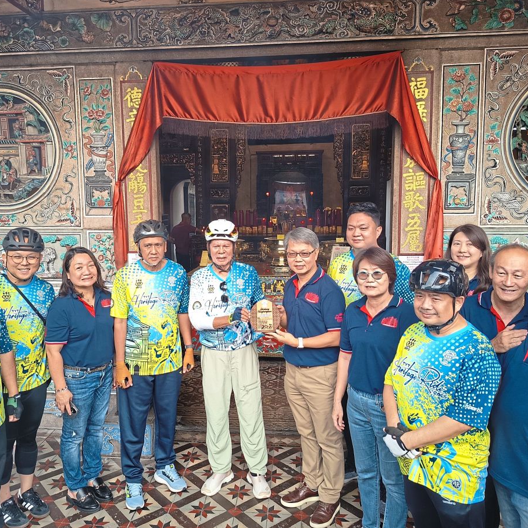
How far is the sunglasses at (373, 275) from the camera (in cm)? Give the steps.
Endpoints: (356, 273), (386, 273)
Real size: about 14.1 cm
Size in pixels = 386 - 356 = 30 px
Focal length: about 500 px
Distance = focal length * real size / size in pixels = 500 * 14.1 / 30 = 235.0 cm
